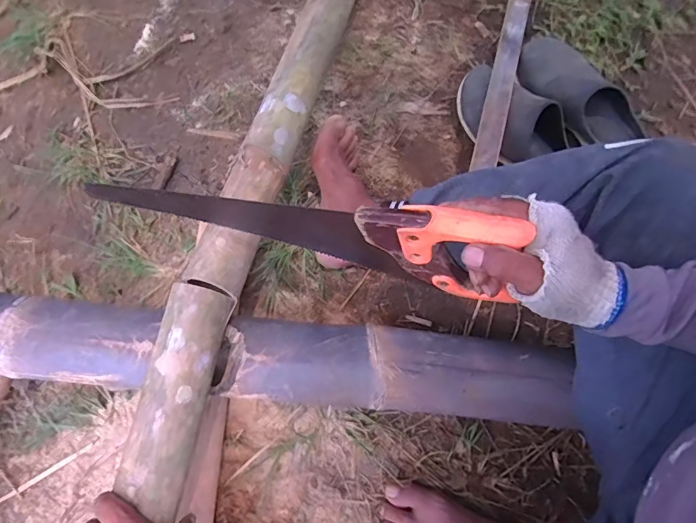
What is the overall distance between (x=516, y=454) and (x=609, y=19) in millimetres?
742

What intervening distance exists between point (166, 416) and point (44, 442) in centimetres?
35.7

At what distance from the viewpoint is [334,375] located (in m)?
0.496

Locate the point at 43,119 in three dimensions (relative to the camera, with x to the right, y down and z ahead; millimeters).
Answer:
(-550, -256, 784)

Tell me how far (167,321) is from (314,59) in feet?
1.367

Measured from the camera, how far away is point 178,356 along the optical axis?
1.469ft

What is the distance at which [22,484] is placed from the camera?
62.9cm

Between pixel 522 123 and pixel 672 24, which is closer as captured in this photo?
pixel 522 123

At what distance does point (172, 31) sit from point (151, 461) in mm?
740

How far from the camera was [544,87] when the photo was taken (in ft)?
2.248

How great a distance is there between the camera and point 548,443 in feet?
1.896

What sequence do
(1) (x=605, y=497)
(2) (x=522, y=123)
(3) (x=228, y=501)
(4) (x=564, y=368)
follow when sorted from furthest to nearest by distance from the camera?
(2) (x=522, y=123)
(3) (x=228, y=501)
(4) (x=564, y=368)
(1) (x=605, y=497)

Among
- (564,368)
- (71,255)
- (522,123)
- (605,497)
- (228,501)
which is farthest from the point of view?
(71,255)

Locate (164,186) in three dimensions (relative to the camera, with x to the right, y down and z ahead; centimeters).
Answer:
(-31.0, -12.7, 73.4)

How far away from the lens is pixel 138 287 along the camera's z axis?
0.703m

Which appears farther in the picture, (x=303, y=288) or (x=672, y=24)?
(x=672, y=24)

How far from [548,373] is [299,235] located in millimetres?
329

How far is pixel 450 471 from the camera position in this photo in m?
0.574

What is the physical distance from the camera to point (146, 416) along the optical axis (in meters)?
0.434

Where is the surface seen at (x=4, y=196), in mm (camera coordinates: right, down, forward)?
(-603, -113, 763)

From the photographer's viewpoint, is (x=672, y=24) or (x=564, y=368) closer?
(x=564, y=368)

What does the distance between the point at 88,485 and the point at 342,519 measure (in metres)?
0.363

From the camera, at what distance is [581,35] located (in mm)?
747
